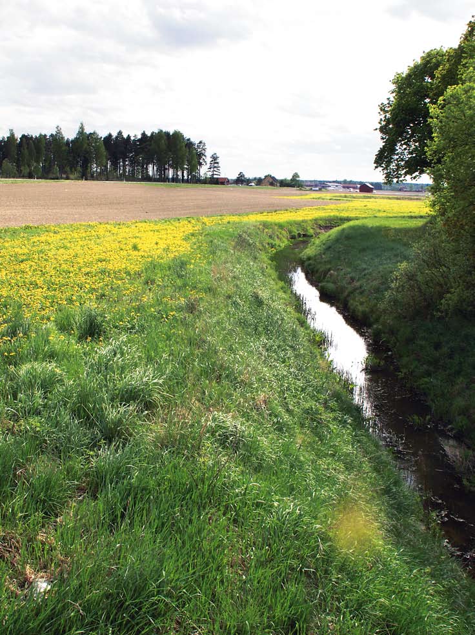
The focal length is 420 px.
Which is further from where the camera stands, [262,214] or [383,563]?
[262,214]

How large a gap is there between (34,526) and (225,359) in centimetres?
459

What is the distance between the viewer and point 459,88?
12023 mm

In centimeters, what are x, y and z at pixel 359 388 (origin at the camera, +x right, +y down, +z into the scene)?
(318, 184, 1094)

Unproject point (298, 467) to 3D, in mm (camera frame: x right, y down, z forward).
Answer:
(784, 1930, 5406)

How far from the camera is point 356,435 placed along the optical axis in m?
7.84

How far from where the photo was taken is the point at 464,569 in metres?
5.71

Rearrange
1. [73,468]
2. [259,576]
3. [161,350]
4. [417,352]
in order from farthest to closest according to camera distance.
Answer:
1. [417,352]
2. [161,350]
3. [73,468]
4. [259,576]

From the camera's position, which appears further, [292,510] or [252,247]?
[252,247]

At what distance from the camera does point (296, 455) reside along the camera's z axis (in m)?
5.61

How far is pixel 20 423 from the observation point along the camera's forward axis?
14.8ft

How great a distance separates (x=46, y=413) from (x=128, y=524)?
1.92 m

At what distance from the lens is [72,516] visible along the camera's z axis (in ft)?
11.0

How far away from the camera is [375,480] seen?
6438 mm

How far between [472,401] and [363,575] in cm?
702

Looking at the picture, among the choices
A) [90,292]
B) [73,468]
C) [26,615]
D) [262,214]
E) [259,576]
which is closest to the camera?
[26,615]

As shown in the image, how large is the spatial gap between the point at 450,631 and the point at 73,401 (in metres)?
4.49

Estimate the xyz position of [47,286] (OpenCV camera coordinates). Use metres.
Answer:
(-4.71, -0.76, 10.41)

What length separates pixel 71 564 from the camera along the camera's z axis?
2.88 m

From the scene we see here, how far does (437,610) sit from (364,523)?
3.37 ft

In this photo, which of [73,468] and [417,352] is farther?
[417,352]

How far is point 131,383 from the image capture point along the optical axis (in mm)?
5551

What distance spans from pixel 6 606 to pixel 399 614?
122 inches
